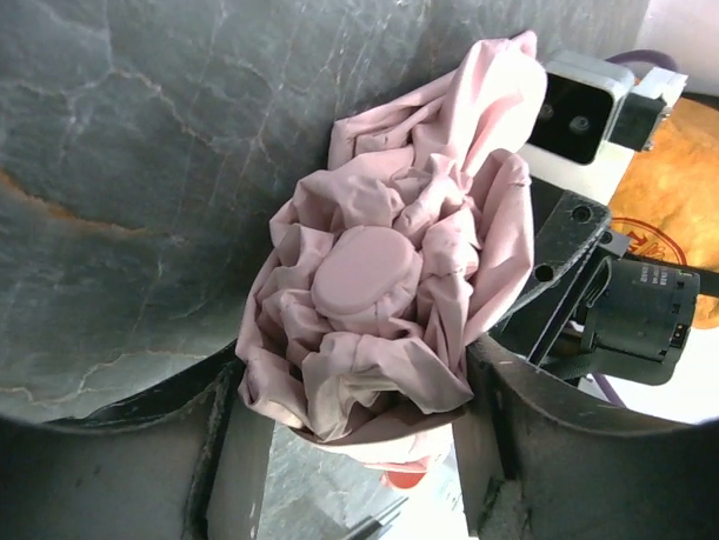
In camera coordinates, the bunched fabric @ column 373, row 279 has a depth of 111 millimeters.
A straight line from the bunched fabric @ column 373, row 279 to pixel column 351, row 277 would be 5 millimeters long.
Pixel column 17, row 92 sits 72 millimeters from the camera.
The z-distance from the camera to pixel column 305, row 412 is 111 millimeters.
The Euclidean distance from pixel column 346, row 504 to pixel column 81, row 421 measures 385 millimeters.
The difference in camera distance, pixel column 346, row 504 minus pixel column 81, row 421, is 336 millimeters.
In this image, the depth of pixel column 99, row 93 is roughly 81 millimeters.
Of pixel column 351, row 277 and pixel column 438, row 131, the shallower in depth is pixel column 351, row 277.
